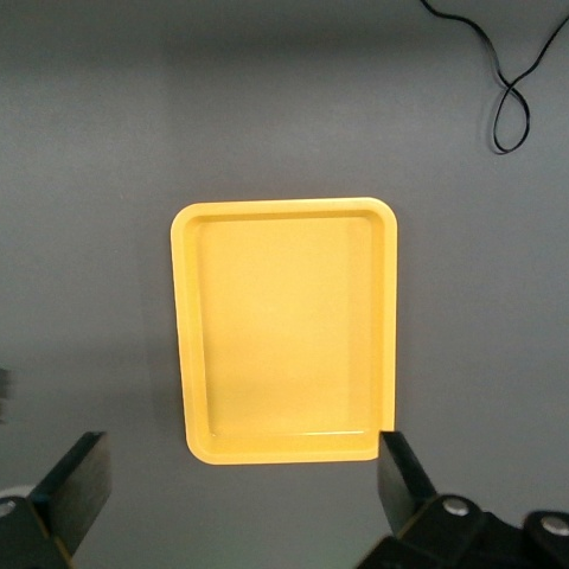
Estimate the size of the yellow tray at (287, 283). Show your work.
True span ≈ 33.2 cm
Opposite edges: (282, 200), (291, 461)
Apparent span = sqrt((291 - 282)^2 + (461 - 200)^2) = 261 px
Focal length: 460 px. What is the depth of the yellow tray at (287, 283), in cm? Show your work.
Distance from the camera = focal length * true span / apparent span = 460 * 33.2 / 261 = 58.5 cm
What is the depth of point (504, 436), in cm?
60.6
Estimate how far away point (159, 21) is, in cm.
52.1
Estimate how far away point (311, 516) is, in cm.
63.5
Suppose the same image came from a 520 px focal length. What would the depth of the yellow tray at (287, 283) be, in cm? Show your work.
Distance from the camera = focal length * true span / apparent span = 520 * 33.2 / 261 = 66.1 cm
